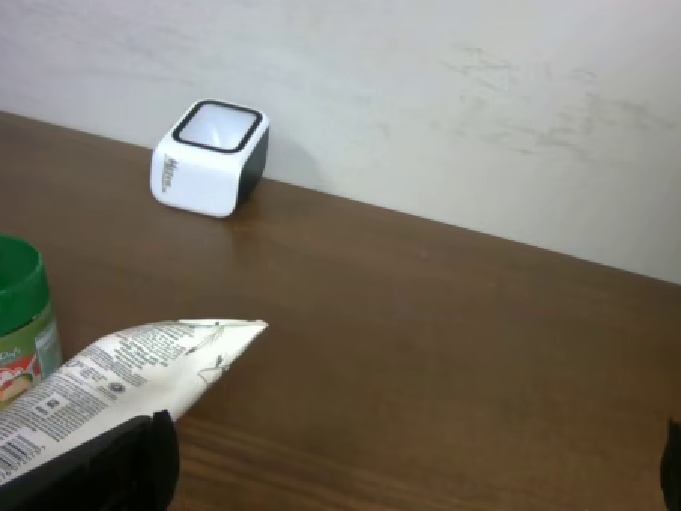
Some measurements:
**To centre the barcode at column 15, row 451 in the next shot, should the wrist yaw right or left?**
left

**Would pulling the barcode to the right bring it closer to the centre of the photo?**
yes

